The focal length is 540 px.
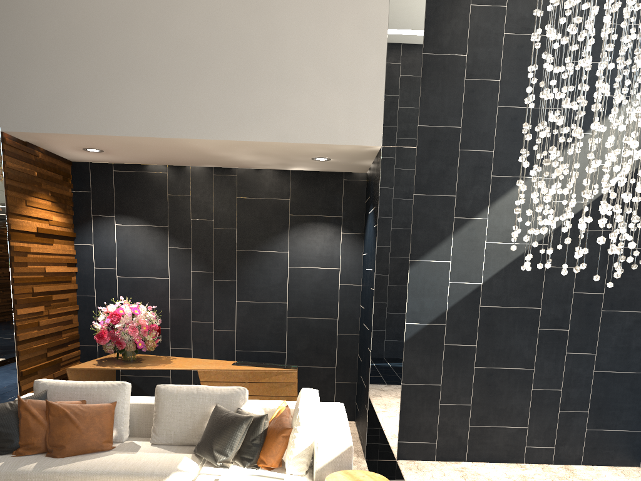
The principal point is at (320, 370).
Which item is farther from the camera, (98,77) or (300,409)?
(98,77)

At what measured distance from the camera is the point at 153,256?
6.00 metres

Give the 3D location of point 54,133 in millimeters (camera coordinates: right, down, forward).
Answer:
(-2240, -1993, 4550)

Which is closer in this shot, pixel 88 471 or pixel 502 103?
pixel 88 471

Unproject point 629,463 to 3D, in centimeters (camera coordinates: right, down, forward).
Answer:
(294, 89, 514)

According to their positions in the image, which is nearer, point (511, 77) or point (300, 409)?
point (300, 409)

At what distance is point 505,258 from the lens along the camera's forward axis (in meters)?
4.77

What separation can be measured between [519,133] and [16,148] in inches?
172

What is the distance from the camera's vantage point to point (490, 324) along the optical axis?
4.88 m

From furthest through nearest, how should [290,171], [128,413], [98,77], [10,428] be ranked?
[290,171]
[98,77]
[128,413]
[10,428]

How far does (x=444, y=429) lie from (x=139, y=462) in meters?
2.77

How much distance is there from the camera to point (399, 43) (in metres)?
4.44

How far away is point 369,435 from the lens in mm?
5060

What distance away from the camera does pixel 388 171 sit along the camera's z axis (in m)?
4.63

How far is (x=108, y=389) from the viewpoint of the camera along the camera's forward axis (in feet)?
13.2

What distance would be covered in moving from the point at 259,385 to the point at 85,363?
5.76 ft

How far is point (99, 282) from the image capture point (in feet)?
19.8

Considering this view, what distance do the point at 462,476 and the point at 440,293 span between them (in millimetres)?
1631

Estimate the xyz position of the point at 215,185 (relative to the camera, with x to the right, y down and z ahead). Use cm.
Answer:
(-114, -200, 586)

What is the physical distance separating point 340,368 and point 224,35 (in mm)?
3437

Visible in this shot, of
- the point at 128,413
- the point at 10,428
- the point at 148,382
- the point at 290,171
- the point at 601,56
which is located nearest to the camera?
the point at 601,56

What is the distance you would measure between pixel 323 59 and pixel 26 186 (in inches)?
114

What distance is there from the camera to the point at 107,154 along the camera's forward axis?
17.6 feet
